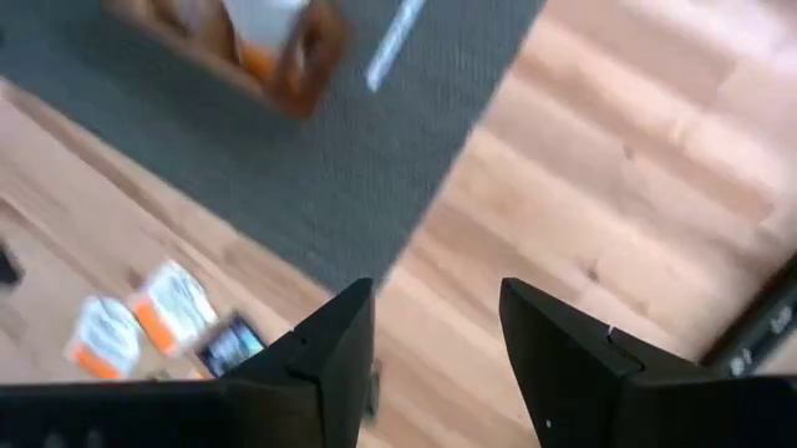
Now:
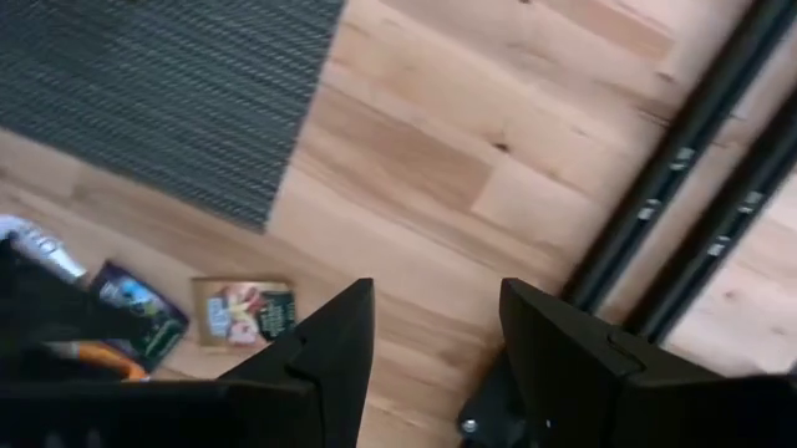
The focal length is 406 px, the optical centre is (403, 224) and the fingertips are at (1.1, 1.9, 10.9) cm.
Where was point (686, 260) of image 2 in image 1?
out of view
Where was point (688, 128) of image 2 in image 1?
[788, 287]
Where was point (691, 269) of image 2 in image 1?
out of view
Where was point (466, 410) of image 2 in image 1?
out of view
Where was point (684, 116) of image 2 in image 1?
[784, 274]
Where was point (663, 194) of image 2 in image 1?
[757, 349]
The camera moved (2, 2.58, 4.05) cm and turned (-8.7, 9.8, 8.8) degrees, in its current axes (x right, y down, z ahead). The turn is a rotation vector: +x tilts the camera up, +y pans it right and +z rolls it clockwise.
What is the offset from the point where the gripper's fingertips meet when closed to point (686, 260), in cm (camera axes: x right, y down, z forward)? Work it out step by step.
In image 1: out of view, so can't triangulate
Depth ~ 26.8 cm
Right of the camera ~ 18.9 cm
Down from the camera ~ 2.4 cm
Offset = (right, down, depth) - fingertips = (18.9, 2.4, 26.8) - (1.1, 1.9, 10.9) = (17.8, 0.5, 15.9) cm
Would closing now pinch that exact spot? no
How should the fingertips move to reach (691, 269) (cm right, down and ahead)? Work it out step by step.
In image 1: out of view, so can't triangulate
Depth ~ 26.6 cm
Right of the camera ~ 19.1 cm
Down from the camera ~ 3.0 cm
Offset = (right, down, depth) - fingertips = (19.1, 3.0, 26.6) - (1.1, 1.9, 10.9) = (18.0, 1.1, 15.7) cm
Would closing now pinch that exact spot? no
